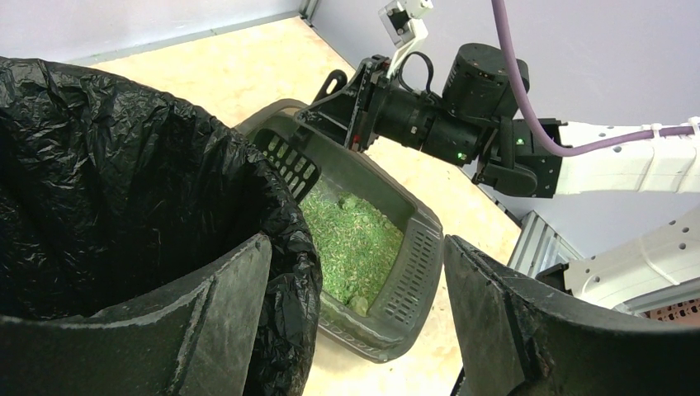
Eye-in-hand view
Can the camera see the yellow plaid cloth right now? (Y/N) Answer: N
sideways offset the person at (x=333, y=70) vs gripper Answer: no person visible
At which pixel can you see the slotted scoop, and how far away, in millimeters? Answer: (x=287, y=162), 518 mm
